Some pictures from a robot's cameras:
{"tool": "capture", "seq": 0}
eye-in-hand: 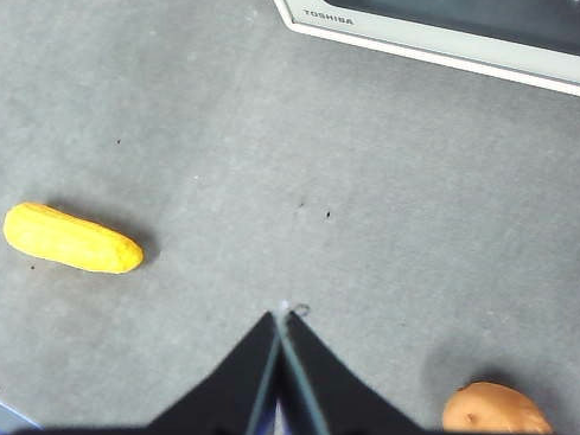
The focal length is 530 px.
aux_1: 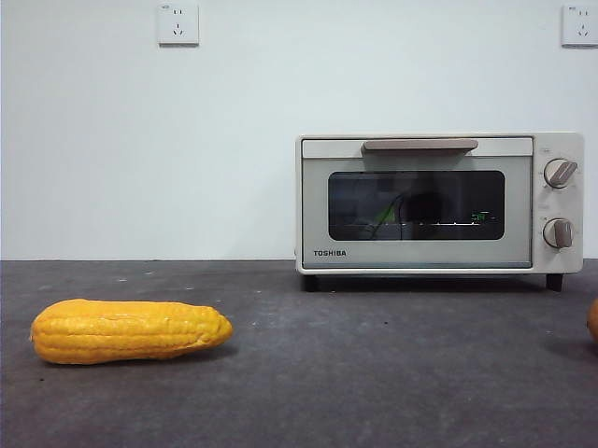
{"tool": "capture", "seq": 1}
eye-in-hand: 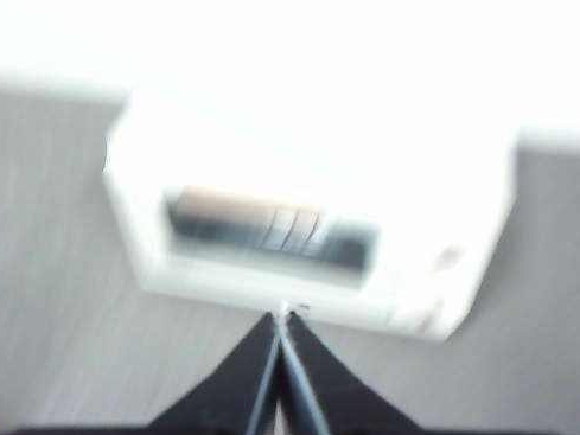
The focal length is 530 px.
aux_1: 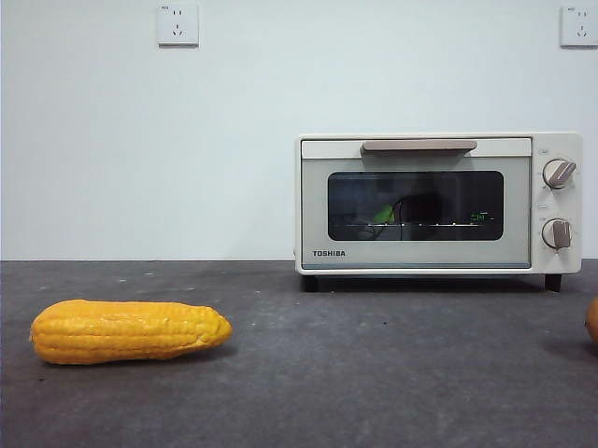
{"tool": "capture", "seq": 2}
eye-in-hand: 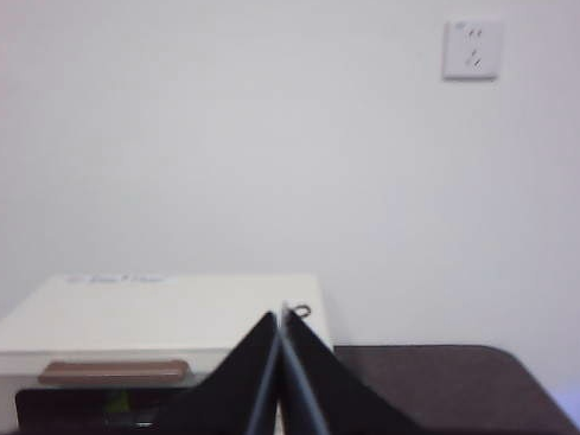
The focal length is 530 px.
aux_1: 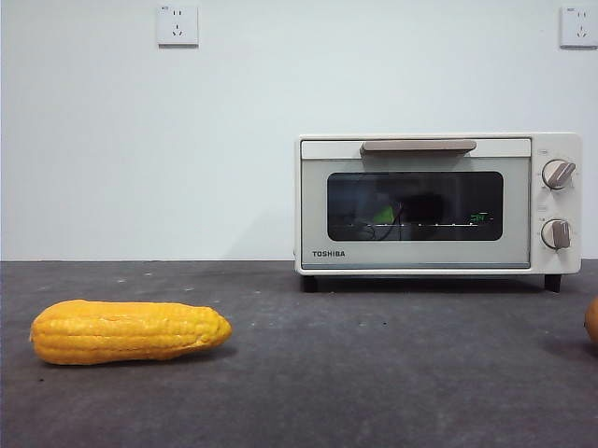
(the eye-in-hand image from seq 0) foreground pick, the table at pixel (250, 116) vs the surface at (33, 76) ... table at pixel (250, 116)
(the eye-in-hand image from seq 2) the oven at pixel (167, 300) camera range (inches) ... 25
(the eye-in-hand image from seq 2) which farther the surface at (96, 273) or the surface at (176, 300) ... surface at (96, 273)
